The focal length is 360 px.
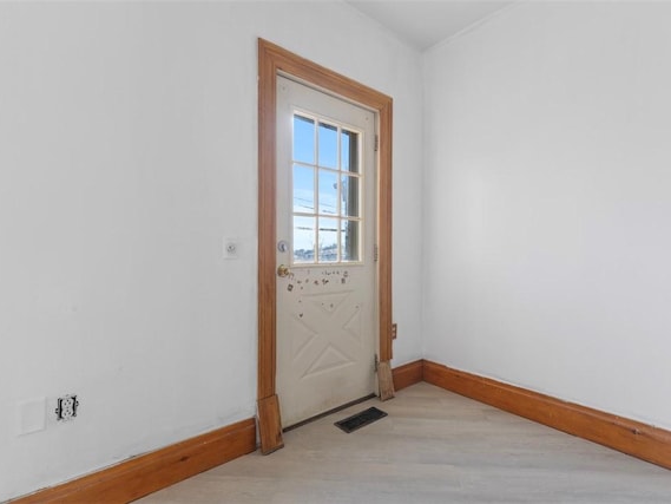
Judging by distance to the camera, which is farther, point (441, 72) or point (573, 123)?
point (441, 72)

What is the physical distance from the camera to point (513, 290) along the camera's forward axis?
2354 mm

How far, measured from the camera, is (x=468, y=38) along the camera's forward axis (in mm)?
2609

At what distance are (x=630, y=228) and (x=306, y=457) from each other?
209 centimetres

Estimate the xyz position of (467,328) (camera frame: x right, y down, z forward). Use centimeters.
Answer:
(98, 57, 261)

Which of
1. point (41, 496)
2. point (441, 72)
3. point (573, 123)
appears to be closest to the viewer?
point (41, 496)

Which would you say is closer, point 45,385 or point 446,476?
point 45,385

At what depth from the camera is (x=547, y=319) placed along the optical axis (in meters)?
2.18

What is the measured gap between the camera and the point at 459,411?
235 centimetres

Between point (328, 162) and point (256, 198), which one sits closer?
point (256, 198)

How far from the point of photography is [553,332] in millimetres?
2150

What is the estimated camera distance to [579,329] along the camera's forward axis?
6.67 feet

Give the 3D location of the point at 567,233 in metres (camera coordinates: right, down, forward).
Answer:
(1.39, -0.11, 2.08)

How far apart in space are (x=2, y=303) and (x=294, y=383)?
1.41 metres

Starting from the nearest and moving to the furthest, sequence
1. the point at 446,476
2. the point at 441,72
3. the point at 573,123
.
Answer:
the point at 446,476 → the point at 573,123 → the point at 441,72

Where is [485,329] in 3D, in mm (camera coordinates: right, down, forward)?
(1069, 555, 2507)

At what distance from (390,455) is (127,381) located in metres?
1.32

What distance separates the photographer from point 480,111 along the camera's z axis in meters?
2.54

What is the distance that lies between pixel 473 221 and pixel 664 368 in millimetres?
1342

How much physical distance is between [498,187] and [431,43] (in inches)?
51.8

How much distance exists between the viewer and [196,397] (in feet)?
5.81

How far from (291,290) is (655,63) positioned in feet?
7.46

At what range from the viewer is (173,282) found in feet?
5.59
